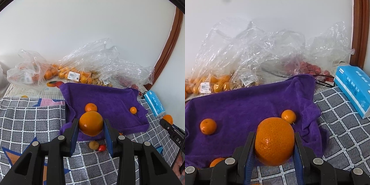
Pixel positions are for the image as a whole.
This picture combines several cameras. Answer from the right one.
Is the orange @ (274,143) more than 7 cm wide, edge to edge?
no
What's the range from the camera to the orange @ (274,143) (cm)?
9.4 cm
